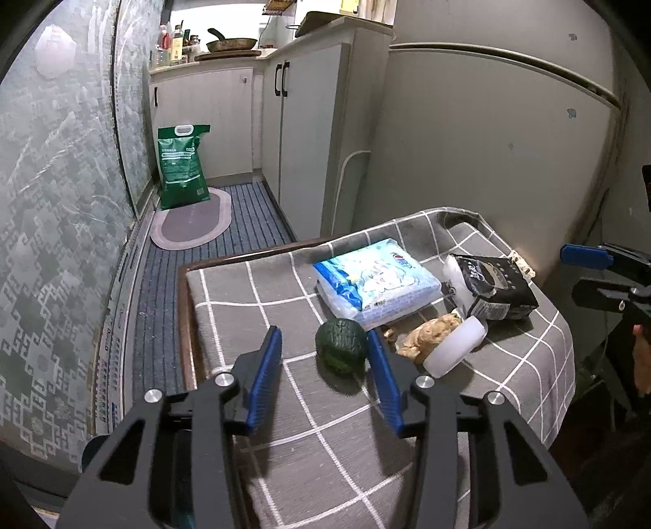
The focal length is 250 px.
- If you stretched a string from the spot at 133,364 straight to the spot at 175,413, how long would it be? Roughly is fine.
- 67cm.
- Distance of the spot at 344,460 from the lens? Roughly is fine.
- 8cm.
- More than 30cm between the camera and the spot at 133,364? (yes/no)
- Yes.
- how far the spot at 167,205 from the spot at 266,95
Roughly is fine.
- 73cm.
